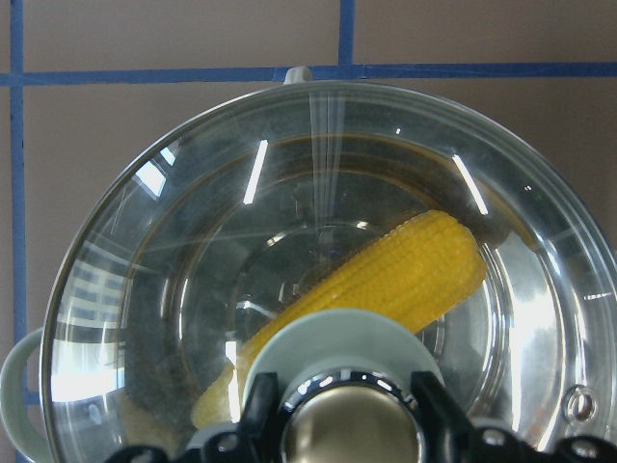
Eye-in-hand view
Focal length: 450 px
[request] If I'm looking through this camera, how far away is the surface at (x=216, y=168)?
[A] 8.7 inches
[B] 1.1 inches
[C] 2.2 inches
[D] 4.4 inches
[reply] [A]
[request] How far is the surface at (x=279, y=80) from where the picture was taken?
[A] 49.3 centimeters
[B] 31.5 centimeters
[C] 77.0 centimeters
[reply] [B]
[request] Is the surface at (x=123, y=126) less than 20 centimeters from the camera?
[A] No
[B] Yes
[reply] [A]
